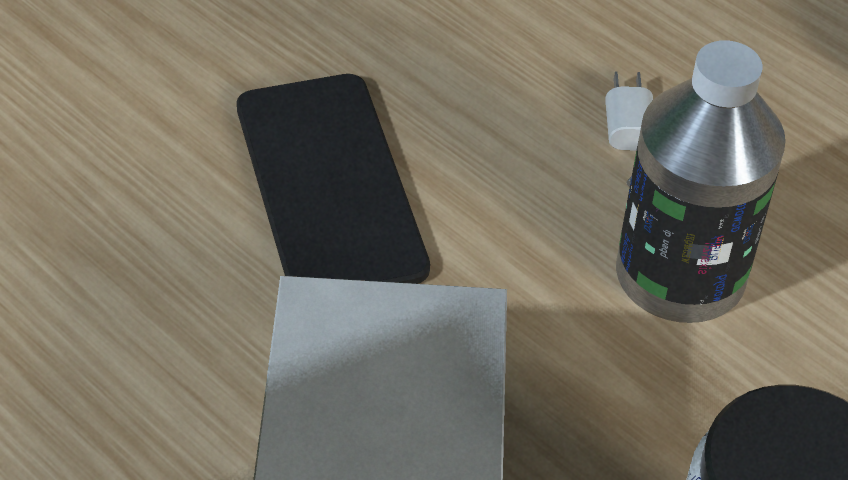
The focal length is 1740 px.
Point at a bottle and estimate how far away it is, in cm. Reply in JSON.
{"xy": [700, 189], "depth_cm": 80.2}
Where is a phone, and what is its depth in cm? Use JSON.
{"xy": [331, 182], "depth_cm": 92.0}
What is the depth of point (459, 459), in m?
0.719
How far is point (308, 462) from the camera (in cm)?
71.6
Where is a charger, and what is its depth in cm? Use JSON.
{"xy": [626, 113], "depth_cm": 94.6}
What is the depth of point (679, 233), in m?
0.829
